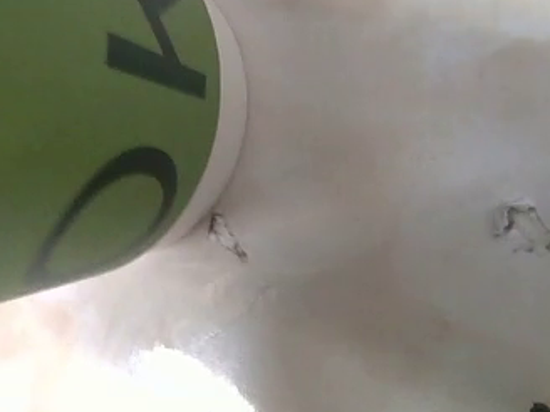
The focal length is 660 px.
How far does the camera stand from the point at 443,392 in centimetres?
10.7

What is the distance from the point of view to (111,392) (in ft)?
0.446

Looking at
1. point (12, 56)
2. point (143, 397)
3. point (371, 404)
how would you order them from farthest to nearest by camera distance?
point (143, 397), point (371, 404), point (12, 56)

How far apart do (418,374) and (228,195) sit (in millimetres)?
46

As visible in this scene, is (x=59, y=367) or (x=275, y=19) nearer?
(x=275, y=19)

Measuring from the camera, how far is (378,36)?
112mm

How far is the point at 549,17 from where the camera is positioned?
0.332 feet

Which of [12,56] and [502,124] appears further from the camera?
[502,124]

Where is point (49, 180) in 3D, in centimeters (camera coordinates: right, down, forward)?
(-2.6, -0.3, 7.3)

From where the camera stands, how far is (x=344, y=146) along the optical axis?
0.377 ft

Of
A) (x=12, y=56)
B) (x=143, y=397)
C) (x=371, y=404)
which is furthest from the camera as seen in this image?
(x=143, y=397)

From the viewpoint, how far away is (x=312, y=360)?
11.7 centimetres

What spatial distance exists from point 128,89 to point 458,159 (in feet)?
0.177

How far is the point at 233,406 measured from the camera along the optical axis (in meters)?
0.124

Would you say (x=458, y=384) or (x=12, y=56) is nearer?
(x=12, y=56)

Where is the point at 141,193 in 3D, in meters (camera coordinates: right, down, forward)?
(-0.019, -0.002, 0.093)

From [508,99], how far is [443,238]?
0.077ft

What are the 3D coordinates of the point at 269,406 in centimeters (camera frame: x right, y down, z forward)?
(-0.1, 3.6, 12.1)

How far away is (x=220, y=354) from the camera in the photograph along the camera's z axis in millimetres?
125

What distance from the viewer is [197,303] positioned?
0.127 meters

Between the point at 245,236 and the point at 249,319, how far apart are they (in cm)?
1.5

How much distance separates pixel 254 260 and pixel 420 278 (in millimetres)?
30
